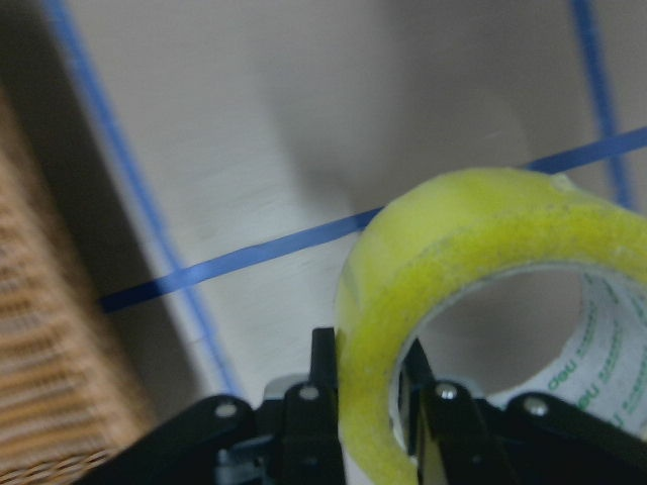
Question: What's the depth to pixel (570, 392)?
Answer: 18.7 centimetres

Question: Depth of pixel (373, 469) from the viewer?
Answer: 14.5 centimetres

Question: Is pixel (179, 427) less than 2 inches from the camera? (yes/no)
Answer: no

